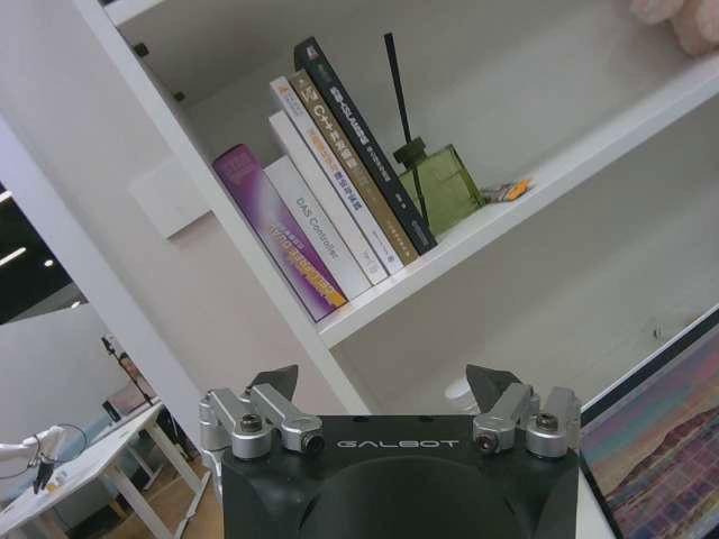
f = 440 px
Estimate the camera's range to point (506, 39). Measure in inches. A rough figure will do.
27 inches
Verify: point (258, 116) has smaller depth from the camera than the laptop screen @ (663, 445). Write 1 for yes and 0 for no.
0
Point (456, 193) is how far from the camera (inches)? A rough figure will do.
22 inches
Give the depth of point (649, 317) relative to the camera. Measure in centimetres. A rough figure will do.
75 centimetres
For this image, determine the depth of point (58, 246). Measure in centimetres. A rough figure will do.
61 centimetres
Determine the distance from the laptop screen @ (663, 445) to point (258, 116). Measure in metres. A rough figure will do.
0.61 metres
